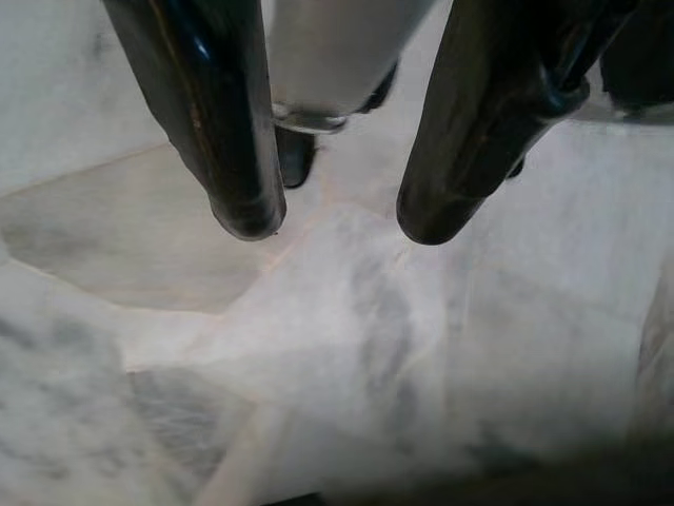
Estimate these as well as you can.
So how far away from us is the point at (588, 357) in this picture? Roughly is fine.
It's 77 cm away.
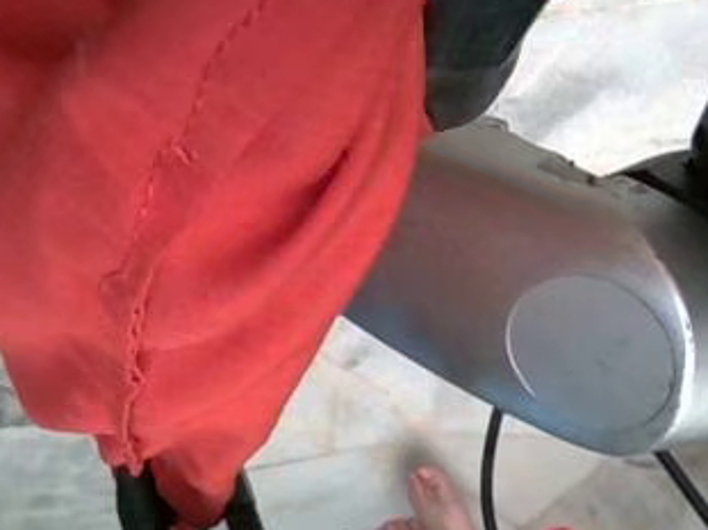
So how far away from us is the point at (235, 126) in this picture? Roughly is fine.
It's 6 cm away.
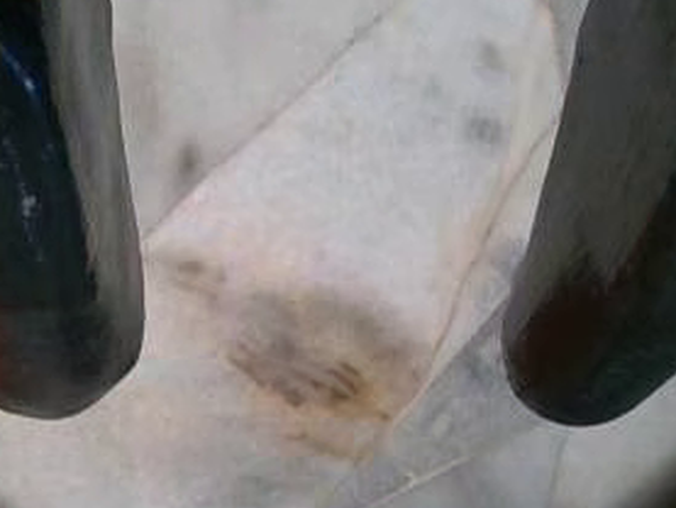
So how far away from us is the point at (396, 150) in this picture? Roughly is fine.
It's 70 cm away.
